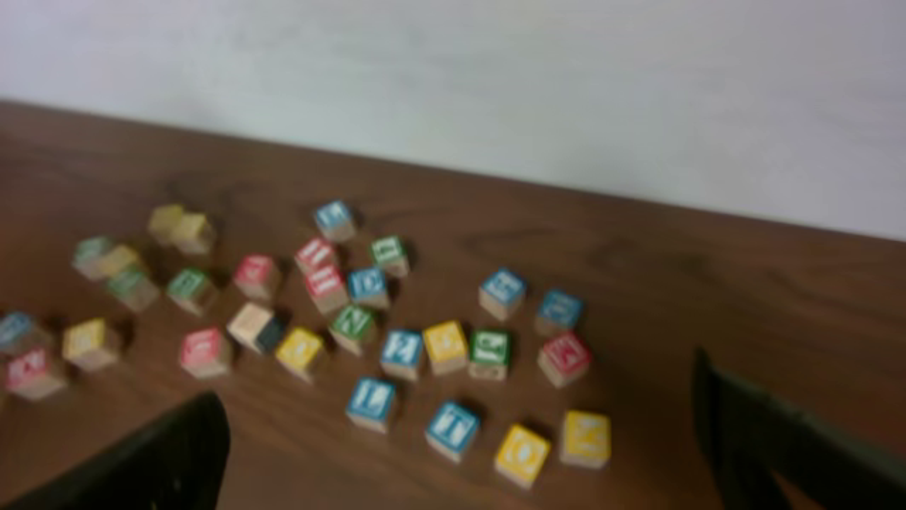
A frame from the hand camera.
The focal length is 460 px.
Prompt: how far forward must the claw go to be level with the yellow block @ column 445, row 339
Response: approx. 255 millimetres

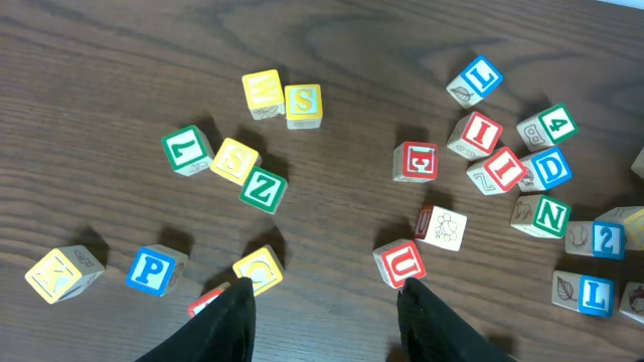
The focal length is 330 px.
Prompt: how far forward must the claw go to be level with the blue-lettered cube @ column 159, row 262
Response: approx. 124 millimetres

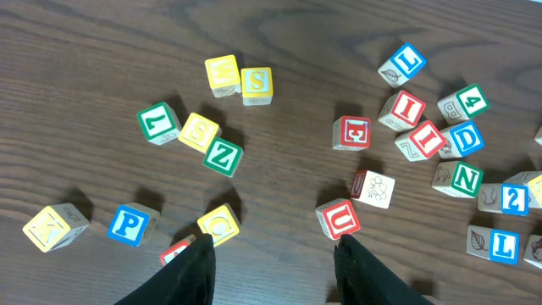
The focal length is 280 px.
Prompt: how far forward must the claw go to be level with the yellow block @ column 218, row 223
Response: approx. 128 millimetres

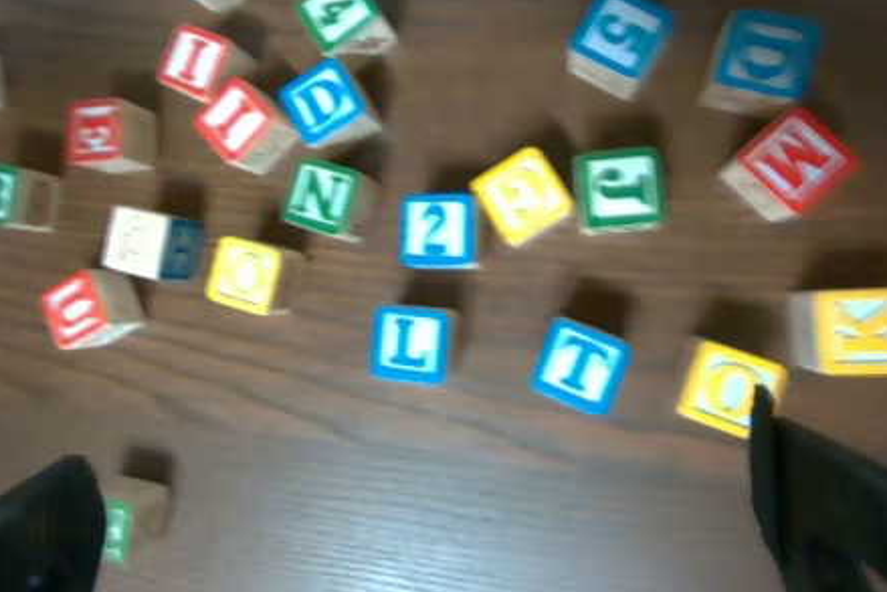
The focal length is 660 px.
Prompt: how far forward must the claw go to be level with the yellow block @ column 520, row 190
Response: approx. 182 millimetres

